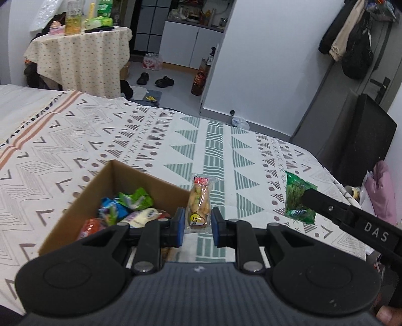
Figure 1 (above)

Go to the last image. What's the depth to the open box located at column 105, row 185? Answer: In camera coordinates, the open box located at column 105, row 185 has a depth of 0.291 meters.
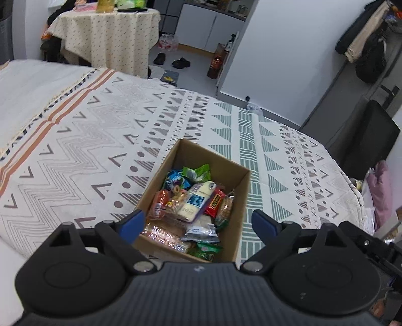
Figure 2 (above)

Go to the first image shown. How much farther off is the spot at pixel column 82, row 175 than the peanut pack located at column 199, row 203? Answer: Behind the peanut pack located at column 199, row 203, at a greater camera distance, sits the spot at pixel column 82, row 175, by 0.207 meters.
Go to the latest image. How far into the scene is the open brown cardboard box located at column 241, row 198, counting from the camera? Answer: In camera coordinates, the open brown cardboard box located at column 241, row 198 has a depth of 0.332 meters.
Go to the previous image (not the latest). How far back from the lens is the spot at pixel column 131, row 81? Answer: The photo places the spot at pixel column 131, row 81 at a depth of 1.874 meters.
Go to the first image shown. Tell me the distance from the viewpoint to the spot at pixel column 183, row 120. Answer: The spot at pixel column 183, row 120 is at a depth of 0.634 meters.
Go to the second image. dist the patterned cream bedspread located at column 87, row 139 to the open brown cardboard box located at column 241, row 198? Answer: The estimated distance from the open brown cardboard box located at column 241, row 198 to the patterned cream bedspread located at column 87, row 139 is 0.386 meters.
